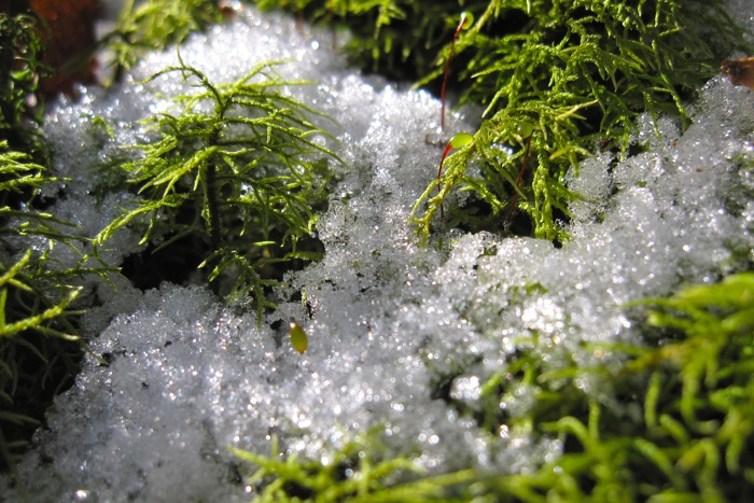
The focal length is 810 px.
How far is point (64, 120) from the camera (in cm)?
14.0
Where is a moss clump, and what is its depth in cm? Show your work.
Position in the image: (232, 181)
Edge pixels: (223, 293), (238, 80)
Apparent size = √((238 − 223)² + (293 − 80)²) = 214 px
Real size ≈ 3.3 cm
Depth = focal length × real size ÷ apparent size = 810 × 3.3 ÷ 214 = 12.5 cm
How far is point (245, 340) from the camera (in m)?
0.11
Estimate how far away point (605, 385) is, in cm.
9.4
